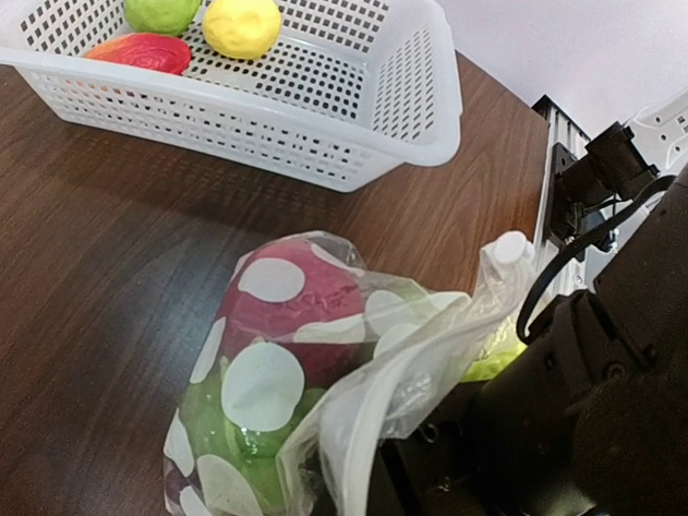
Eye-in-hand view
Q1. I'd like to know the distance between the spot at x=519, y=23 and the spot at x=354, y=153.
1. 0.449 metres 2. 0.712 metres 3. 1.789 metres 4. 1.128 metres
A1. 1

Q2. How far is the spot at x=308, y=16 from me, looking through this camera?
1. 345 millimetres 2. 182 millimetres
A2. 1

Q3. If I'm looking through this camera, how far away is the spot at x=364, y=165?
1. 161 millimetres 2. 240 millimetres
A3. 2

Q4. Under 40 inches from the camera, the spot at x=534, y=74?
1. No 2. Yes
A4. 2

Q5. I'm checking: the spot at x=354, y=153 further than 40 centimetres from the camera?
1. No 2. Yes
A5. 1

